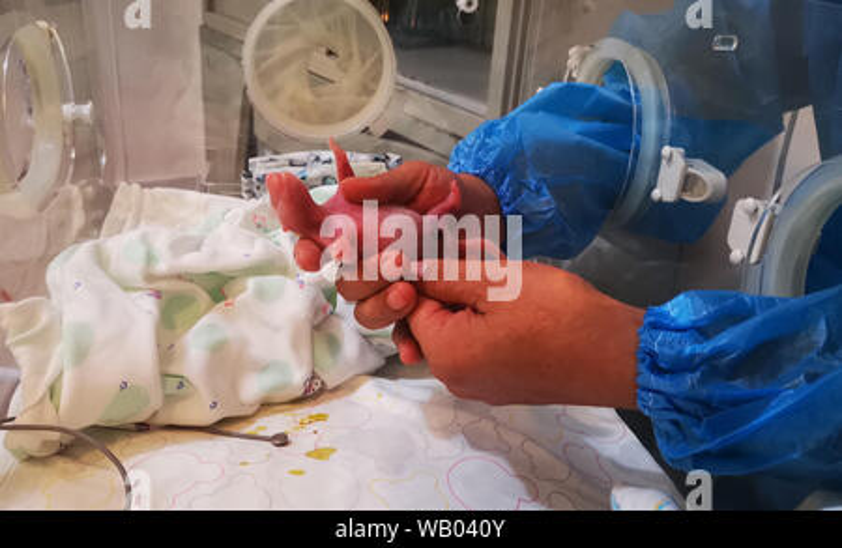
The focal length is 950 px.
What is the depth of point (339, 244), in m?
0.79
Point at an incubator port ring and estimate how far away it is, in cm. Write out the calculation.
Position in the image: (646, 118)
Endpoints: (624, 42), (648, 208)
Span in pixels = sqrt((648 - 624)^2 + (208 - 42)^2) = 168 px
True span ≈ 17.0 cm
Depth = focal length * true span / span in pixels = 950 * 17.0 / 168 = 96.1 cm
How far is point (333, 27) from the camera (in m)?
1.24
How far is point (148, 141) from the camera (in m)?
1.36
